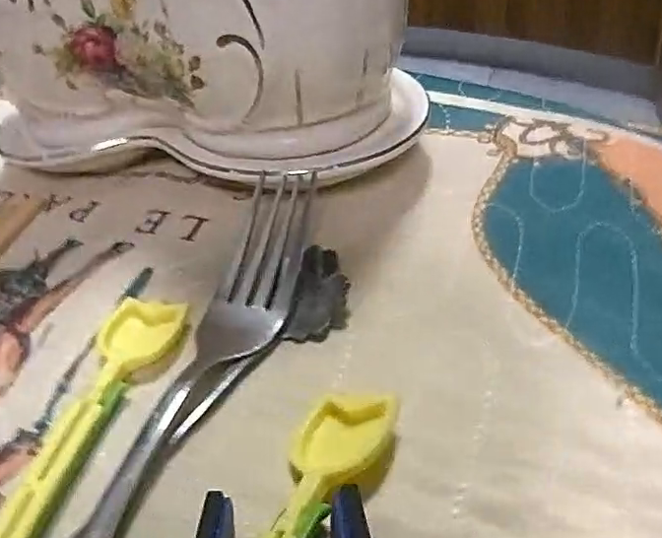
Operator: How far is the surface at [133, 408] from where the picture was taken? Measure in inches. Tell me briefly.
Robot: 6 inches, roughly.
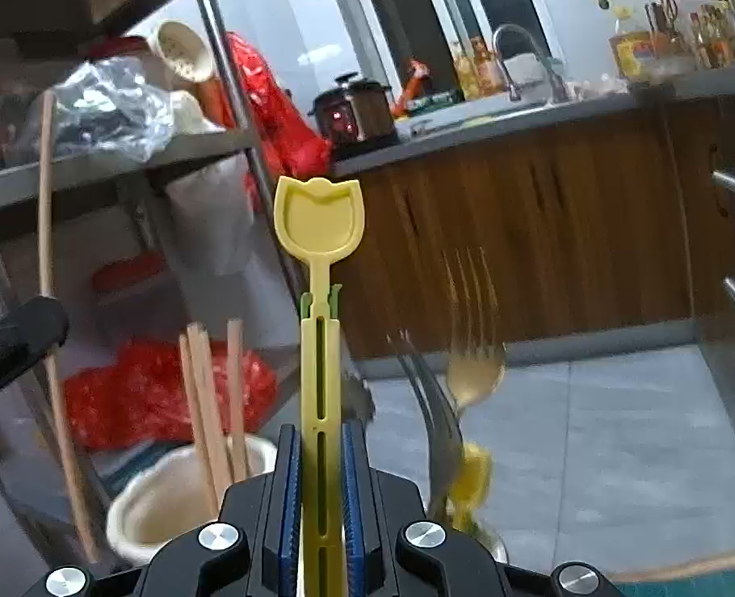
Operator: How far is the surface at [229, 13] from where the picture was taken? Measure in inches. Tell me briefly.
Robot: 59 inches, roughly.
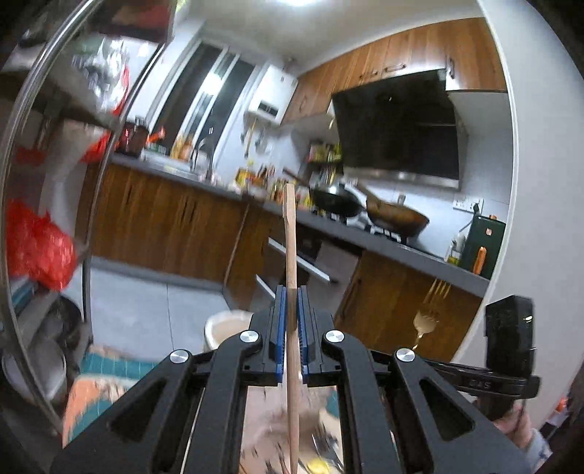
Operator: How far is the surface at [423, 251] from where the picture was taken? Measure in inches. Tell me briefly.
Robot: 41 inches, roughly.
